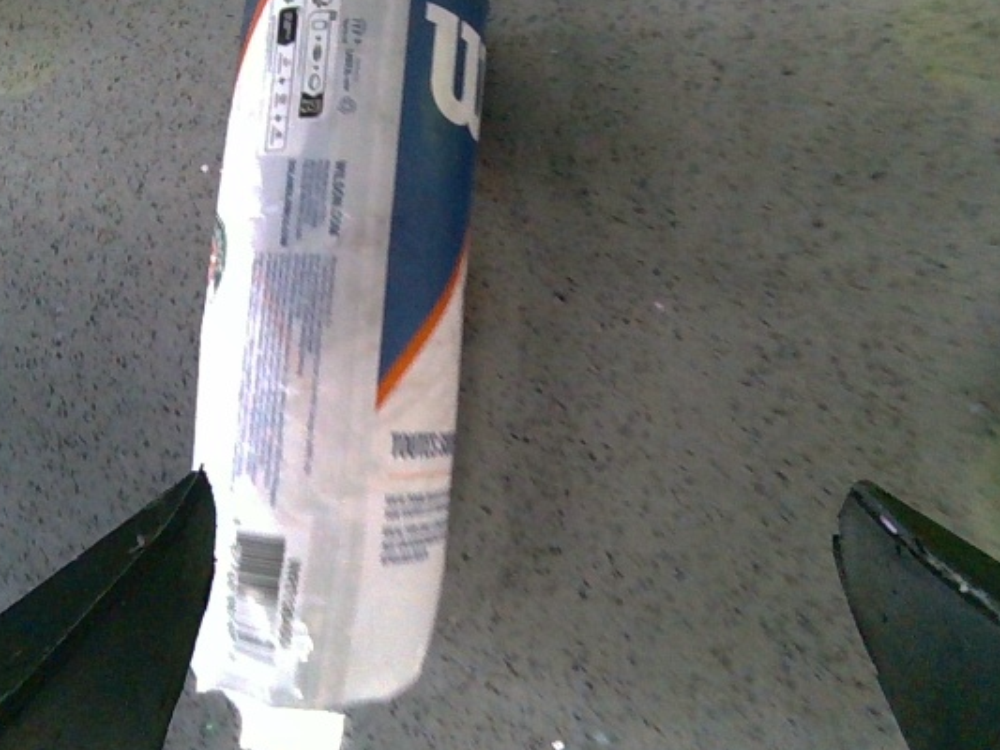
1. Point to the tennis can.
(x=342, y=340)
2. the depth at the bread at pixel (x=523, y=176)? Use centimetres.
I don't see the bread anywhere in the frame.
